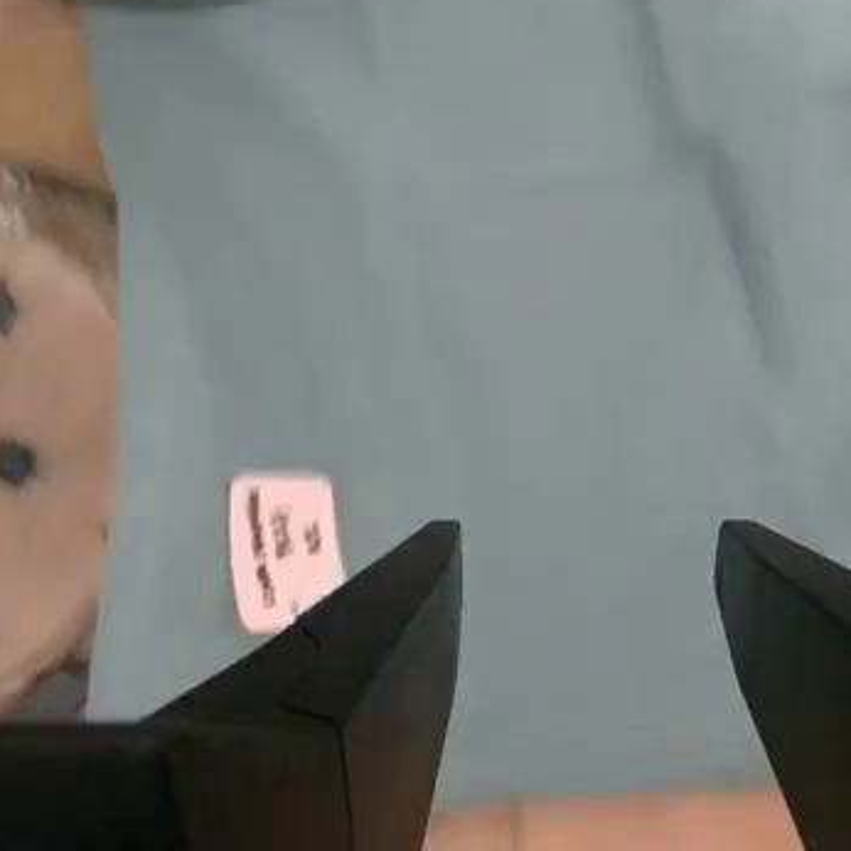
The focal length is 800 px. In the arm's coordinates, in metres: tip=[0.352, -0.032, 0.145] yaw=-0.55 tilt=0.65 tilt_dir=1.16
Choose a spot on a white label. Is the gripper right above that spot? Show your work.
White label: at (286, 552)
Where the gripper would land: (597, 607)
Offset right in the picture ≈ -0.103 m
Offset up in the picture ≈ 0.017 m
Picture right, in the arm's axes = (cos(yaw), sin(yaw)) = (cos(-0.55), sin(-0.55)) = (0.853, -0.523)
Picture up, in the arm's axes = (-sin(yaw), cos(yaw)) = (0.523, 0.853)
Move = offset right * picture right + offset up * picture up = -0.103 * (0.853, -0.523) + 0.017 * (0.523, 0.853) = (-0.079, 0.068) m
Goal = tip + move = (0.352, -0.032) + (-0.079, 0.068) = (0.273, 0.036) m
Distance to move = sqrt((-0.079)^2 + 0.068^2) = 0.104 m
Lined up (within 0.02 m)? 0.104 >= 0.02, so no
